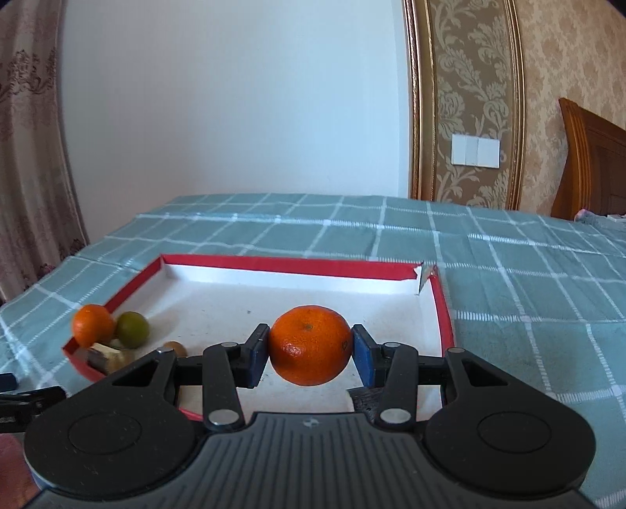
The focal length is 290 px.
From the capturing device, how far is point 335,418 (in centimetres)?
5.6

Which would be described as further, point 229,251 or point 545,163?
point 545,163

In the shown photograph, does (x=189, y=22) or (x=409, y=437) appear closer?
(x=409, y=437)

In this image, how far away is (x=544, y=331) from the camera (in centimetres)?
22.1

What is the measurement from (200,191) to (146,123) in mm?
307

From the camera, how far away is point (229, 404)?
0.199 feet

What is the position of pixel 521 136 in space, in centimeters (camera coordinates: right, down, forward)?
(66.7, -39.4, 68.7)

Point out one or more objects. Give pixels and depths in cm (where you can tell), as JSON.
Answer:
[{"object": "orange tangerine", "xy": [310, 345], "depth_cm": 11.2}, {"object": "green fruit", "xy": [132, 330], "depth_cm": 22.7}, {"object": "wooden chair", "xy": [587, 165]}, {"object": "red tray", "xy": [281, 263], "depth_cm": 31.4}]

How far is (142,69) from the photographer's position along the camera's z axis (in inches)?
27.03

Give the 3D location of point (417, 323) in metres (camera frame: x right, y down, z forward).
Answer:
(0.099, 0.058, 0.255)

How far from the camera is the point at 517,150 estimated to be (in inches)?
27.90

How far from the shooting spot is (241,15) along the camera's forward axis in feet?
2.053

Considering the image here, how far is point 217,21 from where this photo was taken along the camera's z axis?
2.072 feet

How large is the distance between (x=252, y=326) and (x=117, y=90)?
3.225 feet

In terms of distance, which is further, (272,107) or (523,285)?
(272,107)

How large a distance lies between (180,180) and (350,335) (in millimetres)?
910

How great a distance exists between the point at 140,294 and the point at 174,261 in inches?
2.45

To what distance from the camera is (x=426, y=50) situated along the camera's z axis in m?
0.591
